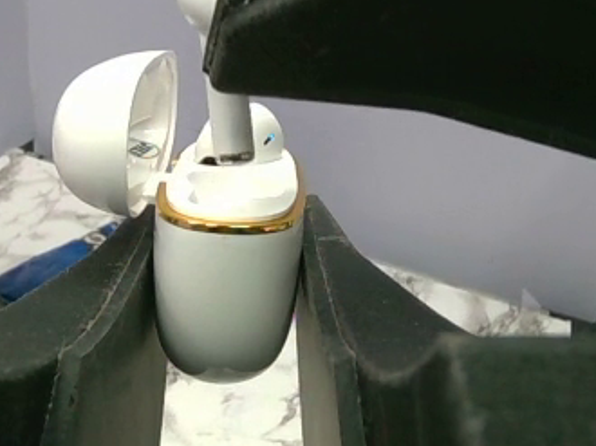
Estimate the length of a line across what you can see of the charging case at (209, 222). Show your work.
Real size ~ 5.8 cm
Edge pixels: (112, 60), (283, 344)
Size in pixels = sqrt((283 - 112)**2 + (344 - 60)**2) = 332 px
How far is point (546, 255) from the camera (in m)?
0.737
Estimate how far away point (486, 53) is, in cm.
8.4
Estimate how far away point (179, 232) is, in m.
0.103
